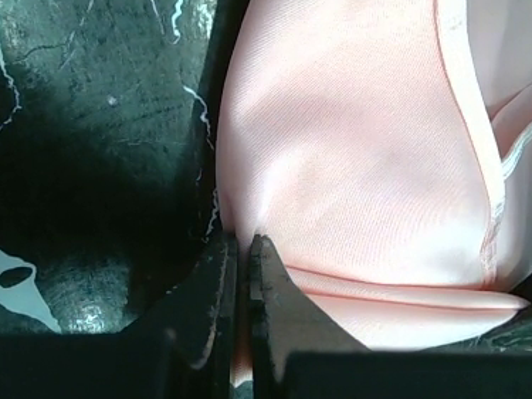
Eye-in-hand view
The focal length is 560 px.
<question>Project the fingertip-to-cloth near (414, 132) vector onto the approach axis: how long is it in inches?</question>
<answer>1.7 inches.</answer>
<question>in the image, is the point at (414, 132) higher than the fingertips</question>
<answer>Yes.</answer>
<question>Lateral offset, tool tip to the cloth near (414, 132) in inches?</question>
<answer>Right: 2.1 inches.</answer>
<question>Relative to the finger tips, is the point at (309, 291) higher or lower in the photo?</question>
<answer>Lower.</answer>
